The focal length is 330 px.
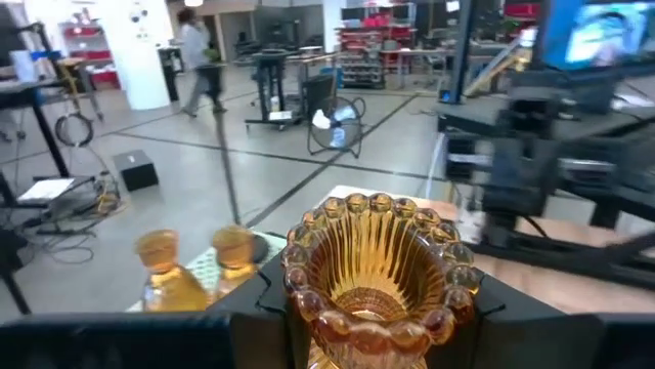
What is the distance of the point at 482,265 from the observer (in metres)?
0.587

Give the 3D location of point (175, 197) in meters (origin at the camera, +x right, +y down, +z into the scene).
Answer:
(-1.303, 0.080, 2.777)

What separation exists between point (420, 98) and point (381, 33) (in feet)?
4.690

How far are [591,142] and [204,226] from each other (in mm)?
2337

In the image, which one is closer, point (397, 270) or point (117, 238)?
point (397, 270)

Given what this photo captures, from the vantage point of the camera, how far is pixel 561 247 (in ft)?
1.937

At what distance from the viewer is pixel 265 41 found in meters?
4.377

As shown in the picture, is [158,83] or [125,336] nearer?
[125,336]

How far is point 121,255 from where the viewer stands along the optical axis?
2.081m

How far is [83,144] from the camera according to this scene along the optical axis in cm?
272.0

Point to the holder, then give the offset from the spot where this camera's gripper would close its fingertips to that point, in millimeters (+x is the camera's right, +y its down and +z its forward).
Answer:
(374, 269), offset (2, 4, -16)

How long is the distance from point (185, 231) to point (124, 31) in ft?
14.183

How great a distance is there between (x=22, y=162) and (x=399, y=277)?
4.534 m

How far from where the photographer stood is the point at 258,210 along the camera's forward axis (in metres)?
2.516

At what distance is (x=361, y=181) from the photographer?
9.427 ft

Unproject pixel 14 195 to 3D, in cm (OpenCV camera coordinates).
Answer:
(-243.0, 5.7, 252.6)

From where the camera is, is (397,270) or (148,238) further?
(148,238)

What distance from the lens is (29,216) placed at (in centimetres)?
246.3
